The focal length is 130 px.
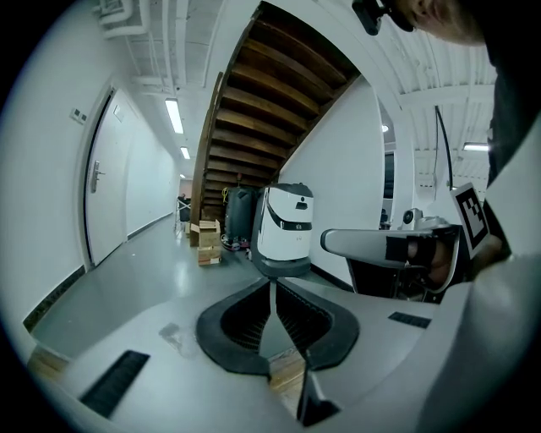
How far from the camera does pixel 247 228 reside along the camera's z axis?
2087 mm

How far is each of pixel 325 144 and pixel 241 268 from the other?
189.6 centimetres

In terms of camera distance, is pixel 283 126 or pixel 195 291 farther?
pixel 283 126

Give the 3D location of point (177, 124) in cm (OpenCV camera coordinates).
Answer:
(-185.8, -176.4, 182.3)

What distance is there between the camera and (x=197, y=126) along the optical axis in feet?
7.84

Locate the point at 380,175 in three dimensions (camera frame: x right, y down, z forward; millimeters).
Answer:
(980, -358, 920)

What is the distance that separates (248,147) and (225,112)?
571mm

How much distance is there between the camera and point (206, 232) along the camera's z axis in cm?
148.8

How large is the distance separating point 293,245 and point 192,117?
311.9 centimetres

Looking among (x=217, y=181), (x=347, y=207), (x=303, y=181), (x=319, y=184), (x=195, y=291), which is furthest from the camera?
(x=217, y=181)

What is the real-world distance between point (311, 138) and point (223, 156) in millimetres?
1306

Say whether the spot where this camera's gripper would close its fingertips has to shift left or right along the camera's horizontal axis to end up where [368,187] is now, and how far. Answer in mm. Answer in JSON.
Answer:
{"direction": "right", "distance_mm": 898}

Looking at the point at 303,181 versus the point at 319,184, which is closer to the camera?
the point at 319,184

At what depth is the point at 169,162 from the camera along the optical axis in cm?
316.1

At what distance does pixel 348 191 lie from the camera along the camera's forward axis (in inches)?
47.30

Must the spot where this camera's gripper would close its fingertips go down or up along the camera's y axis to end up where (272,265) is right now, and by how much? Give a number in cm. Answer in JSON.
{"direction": "down", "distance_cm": 47.9}

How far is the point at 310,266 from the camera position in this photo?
1580 millimetres

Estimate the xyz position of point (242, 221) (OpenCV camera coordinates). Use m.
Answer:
(-0.489, 0.113, 2.022)

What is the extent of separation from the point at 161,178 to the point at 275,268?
3.82 meters

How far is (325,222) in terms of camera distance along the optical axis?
143.1 cm

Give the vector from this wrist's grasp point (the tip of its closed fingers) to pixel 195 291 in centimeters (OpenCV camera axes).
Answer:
(-69.0, 62.6, 82.2)

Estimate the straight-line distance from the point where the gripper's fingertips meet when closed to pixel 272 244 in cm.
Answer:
124.2

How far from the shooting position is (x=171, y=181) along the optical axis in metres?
3.63

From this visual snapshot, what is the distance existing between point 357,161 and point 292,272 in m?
1.36

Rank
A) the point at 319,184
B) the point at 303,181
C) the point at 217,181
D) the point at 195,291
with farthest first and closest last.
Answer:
the point at 217,181 > the point at 303,181 > the point at 319,184 > the point at 195,291

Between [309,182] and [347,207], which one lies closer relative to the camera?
[347,207]

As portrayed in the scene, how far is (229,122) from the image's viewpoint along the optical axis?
4.203 feet
